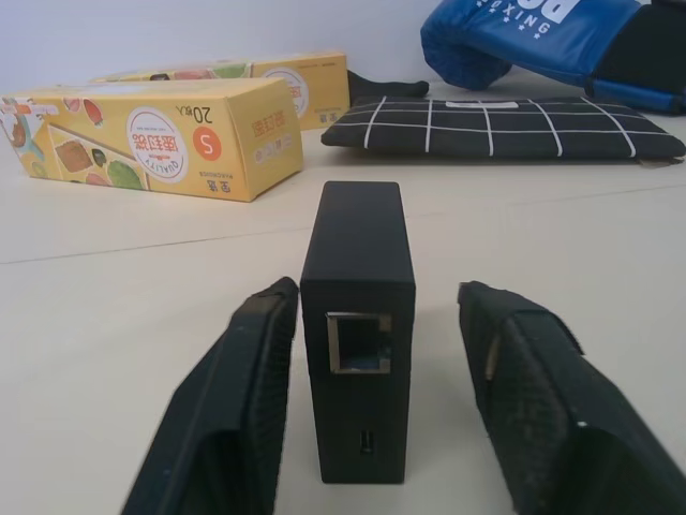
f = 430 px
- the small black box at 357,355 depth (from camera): 8.7 centimetres
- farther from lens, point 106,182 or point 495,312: point 106,182
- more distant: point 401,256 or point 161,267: point 161,267
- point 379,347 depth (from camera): 8.6 centimetres
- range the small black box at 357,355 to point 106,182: 30.2 centimetres
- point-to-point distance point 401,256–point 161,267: 15.5 centimetres
